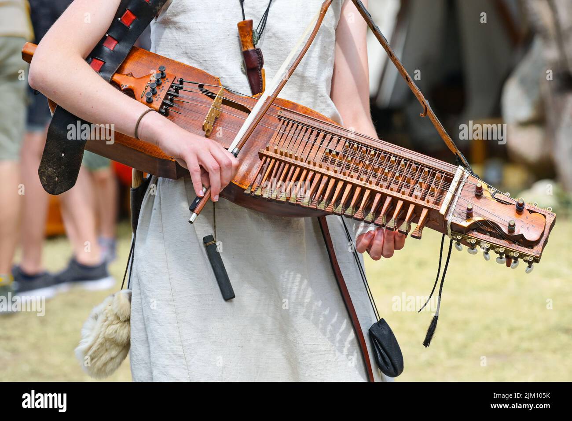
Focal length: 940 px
Question: In the real world, how wide is the gray sneaker seen at column 85, row 276? Write numbers in words.
Answer: Nine centimetres.

Question: how long is the thing, the white fur pouch seen at column 106, row 336
Write numbers in words.
Answer: Fifteen centimetres.

Question: Is the wooden instrument body the larger one, or is the black tassel seen at column 440, row 291?
Answer: The wooden instrument body.

Question: Pick the larger object: the small leather pouch seen at column 251, row 57 or the black leather pouch seen at column 386, row 348.
Answer: The small leather pouch.

